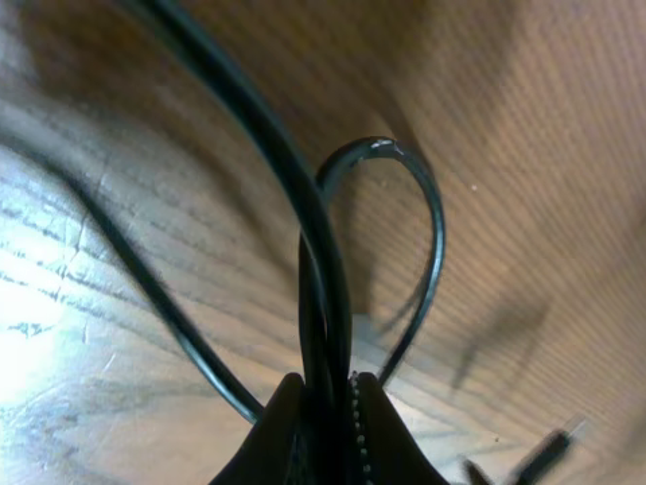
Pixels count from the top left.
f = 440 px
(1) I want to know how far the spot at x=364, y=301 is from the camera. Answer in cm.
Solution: The depth is 15.4 cm.
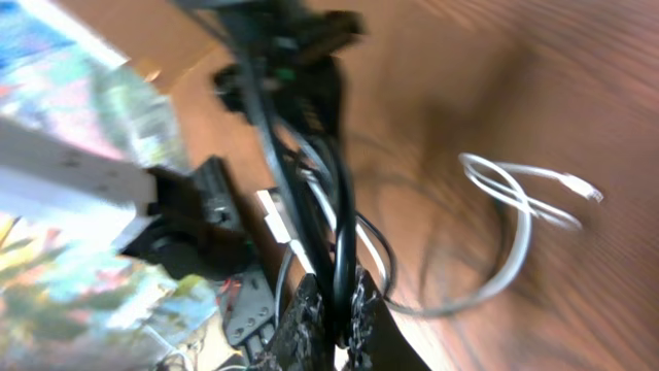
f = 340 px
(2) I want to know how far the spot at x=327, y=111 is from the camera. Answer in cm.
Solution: The depth is 22.0 cm.
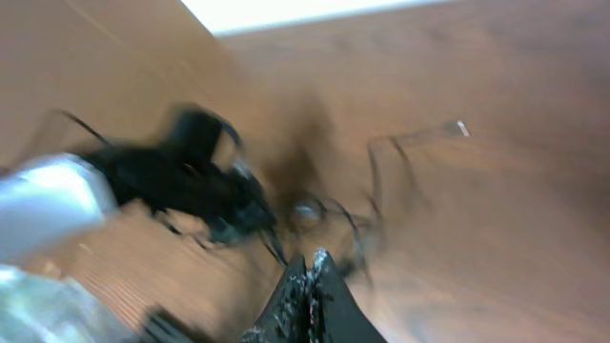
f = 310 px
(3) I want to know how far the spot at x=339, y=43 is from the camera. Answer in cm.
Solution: The depth is 66.3 cm.
